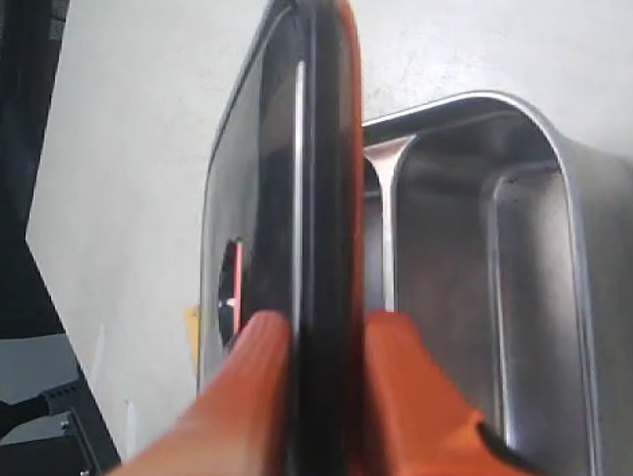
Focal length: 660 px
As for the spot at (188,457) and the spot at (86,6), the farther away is the spot at (86,6).
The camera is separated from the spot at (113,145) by 69.5 centimetres.
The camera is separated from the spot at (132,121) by 64.6 centimetres.
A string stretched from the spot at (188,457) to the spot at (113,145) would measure 66.3 centimetres.
